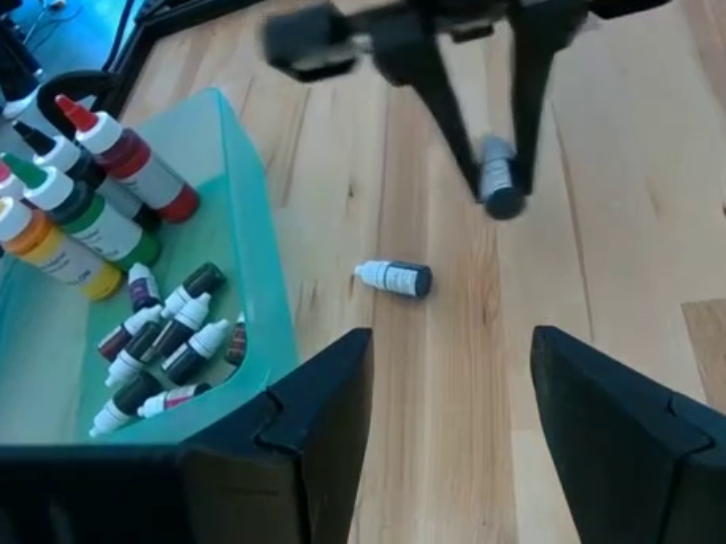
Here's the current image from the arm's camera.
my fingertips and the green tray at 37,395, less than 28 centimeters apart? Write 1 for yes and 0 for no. 0
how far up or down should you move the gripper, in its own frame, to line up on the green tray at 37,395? 14.6 centimeters down
